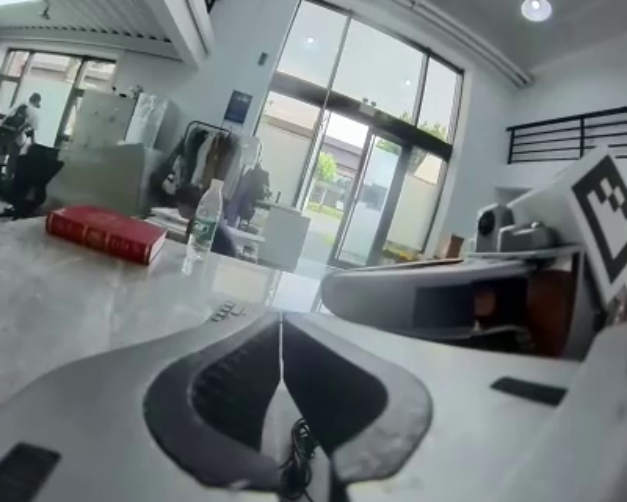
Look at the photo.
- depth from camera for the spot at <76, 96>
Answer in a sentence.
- The distance from the camera to the spot at <76, 96> is 183.4 centimetres.
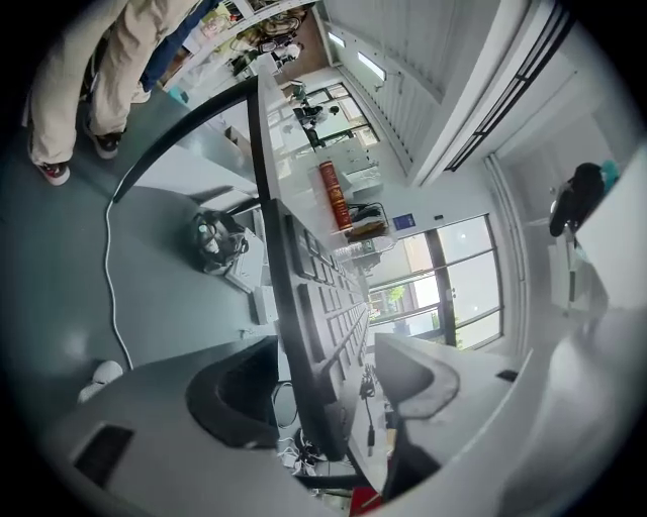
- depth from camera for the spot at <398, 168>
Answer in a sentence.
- The distance from the camera to the spot at <398, 168> is 272.0 centimetres.
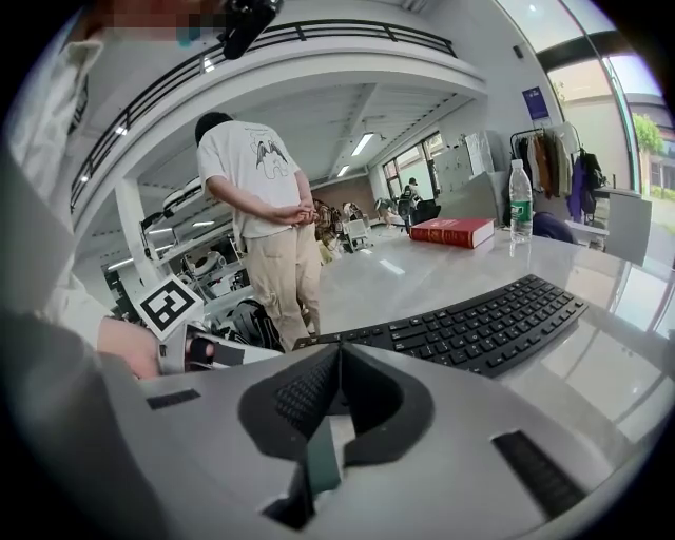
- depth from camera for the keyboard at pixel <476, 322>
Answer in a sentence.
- The distance from the camera to the keyboard at pixel <476, 322> is 16.1 centimetres.
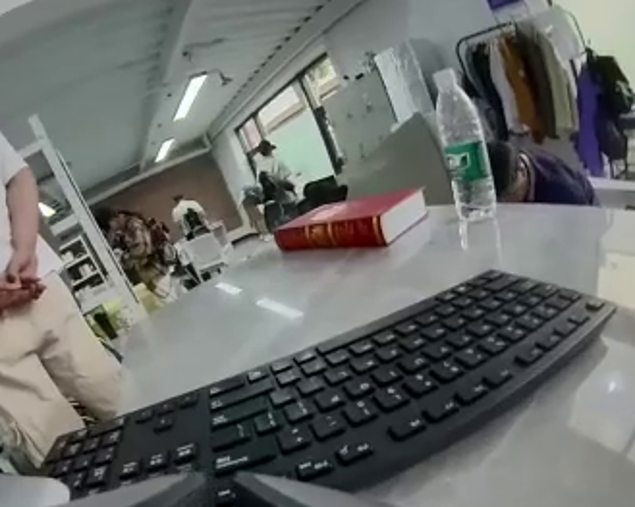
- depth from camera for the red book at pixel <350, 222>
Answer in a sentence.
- The distance from the camera to the red book at pixel <350, 222> is 51.9 centimetres.
